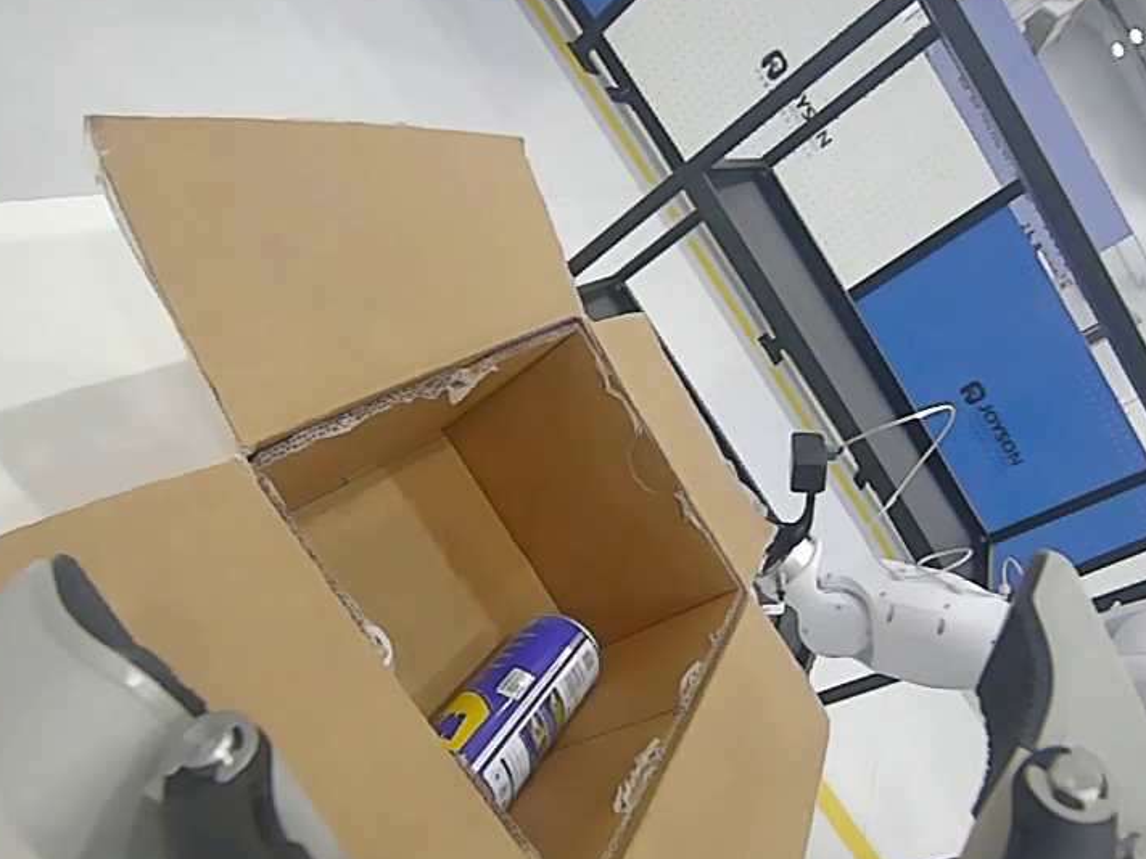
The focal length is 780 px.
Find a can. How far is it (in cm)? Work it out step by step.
Position in the image: (509, 713)
Edges: (481, 668), (559, 732)
Size in pixels = √((559 − 481)² + (732 − 668)²) = 101 px
Real size ≈ 6.3 cm
Distance from the camera = focal length × real size ÷ size in pixels = 780 × 6.3 ÷ 101 = 48.7 cm
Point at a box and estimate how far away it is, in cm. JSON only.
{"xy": [459, 460], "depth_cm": 60.5}
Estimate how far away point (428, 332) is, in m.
0.380
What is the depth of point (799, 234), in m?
1.251
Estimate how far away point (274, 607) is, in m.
0.258
